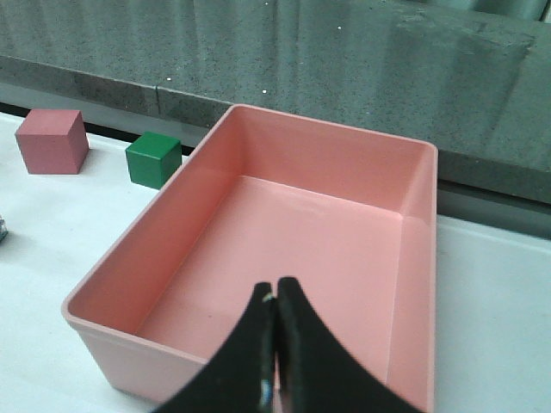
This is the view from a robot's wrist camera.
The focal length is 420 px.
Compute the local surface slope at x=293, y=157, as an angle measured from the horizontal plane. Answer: 89 deg
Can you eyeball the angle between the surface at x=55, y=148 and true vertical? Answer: 1 deg
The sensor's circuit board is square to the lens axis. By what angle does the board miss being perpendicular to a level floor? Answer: 41 deg
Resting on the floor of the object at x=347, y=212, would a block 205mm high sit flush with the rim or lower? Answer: No
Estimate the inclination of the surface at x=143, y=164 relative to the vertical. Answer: 1 deg
